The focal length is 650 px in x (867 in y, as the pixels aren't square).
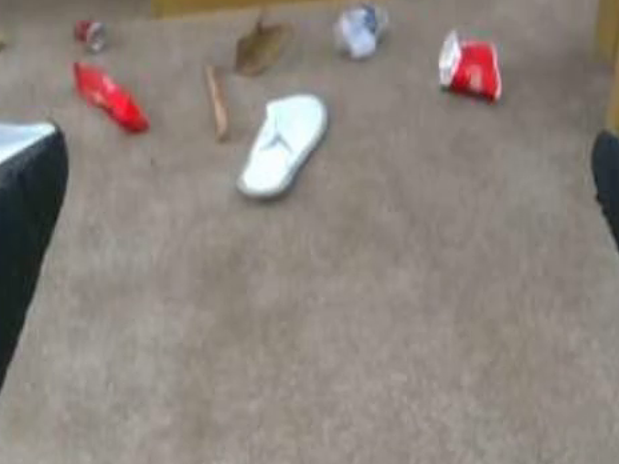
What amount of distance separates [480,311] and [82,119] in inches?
30.06

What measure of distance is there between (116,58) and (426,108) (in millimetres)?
661

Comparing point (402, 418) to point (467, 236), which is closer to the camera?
point (402, 418)

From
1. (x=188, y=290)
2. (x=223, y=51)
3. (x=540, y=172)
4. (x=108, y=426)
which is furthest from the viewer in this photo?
(x=223, y=51)

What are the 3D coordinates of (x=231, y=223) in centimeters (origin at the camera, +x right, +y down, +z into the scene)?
(-11.8, -1.1, 95.2)

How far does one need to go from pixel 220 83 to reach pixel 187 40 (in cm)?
19.9

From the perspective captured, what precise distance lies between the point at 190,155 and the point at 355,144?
0.929 feet

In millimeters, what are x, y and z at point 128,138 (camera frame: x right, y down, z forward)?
(-325, -127, 1119)

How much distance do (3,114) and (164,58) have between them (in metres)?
0.33

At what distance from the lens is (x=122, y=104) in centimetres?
113.1

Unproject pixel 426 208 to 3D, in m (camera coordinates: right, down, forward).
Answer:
(0.174, -0.028, 0.972)

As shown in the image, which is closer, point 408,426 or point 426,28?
point 408,426

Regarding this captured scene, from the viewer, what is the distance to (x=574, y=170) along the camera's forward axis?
3.388 ft

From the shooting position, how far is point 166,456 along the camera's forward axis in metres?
0.69

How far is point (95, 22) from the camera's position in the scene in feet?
4.41

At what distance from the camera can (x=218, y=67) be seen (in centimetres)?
129.8

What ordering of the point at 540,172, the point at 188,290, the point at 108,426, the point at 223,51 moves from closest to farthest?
the point at 108,426 → the point at 188,290 → the point at 540,172 → the point at 223,51

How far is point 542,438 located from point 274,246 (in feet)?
1.30

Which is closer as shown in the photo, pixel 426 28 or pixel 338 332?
pixel 338 332

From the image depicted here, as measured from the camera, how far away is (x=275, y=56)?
1.32m

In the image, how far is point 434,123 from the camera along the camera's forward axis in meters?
1.14

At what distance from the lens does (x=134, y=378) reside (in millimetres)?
756

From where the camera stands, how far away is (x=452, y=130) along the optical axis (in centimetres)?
112.5
